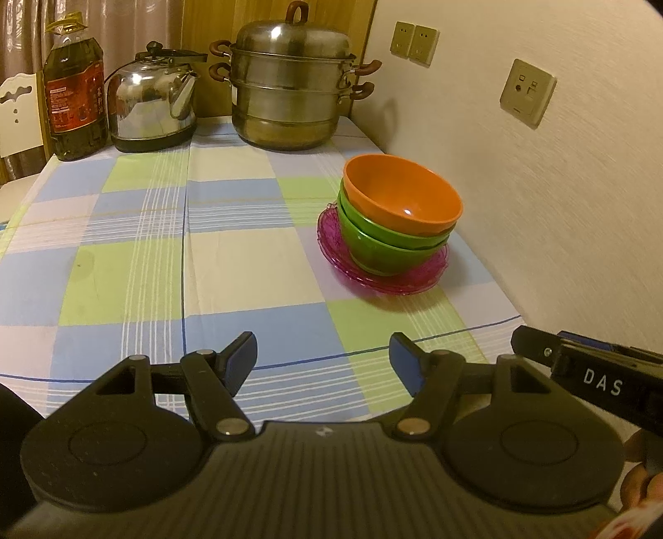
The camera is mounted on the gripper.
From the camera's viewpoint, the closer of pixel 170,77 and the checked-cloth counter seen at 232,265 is the checked-cloth counter seen at 232,265.
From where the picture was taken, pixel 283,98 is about 0.563 metres away.
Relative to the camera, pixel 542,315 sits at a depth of 0.379 metres.
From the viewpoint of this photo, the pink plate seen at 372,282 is 0.369 metres away.
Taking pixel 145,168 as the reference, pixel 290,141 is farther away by 0.090 metres.
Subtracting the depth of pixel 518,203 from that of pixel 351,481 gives -0.363 metres.
